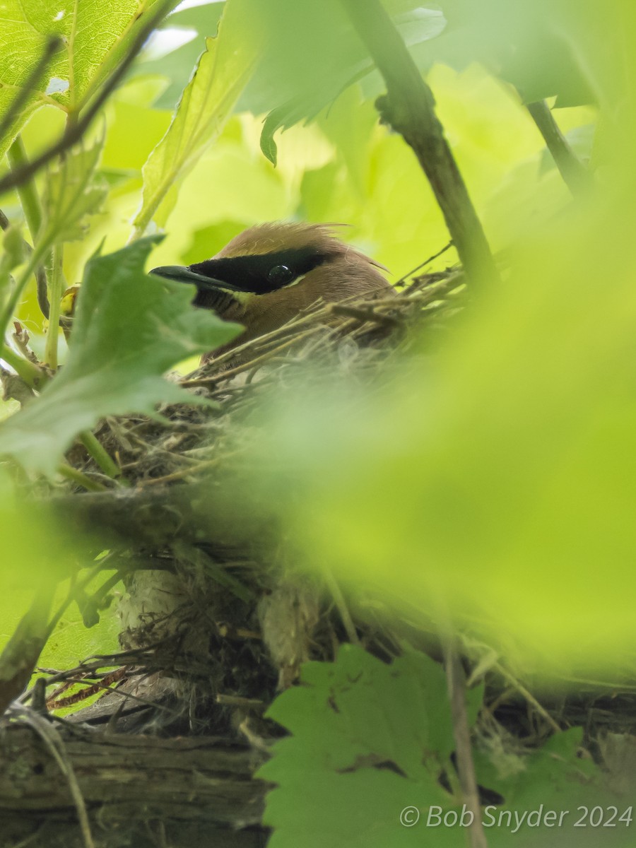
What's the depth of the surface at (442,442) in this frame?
14.5 cm.
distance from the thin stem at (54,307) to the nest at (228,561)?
6.1 cm.
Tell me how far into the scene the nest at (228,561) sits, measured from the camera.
26.1 cm.
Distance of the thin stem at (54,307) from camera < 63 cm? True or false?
True.
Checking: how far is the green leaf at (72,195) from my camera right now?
21.3 cm.
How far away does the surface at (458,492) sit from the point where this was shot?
14.6 cm.
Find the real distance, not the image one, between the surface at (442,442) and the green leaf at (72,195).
9.6 cm.
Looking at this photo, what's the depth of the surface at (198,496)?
24.0 cm.
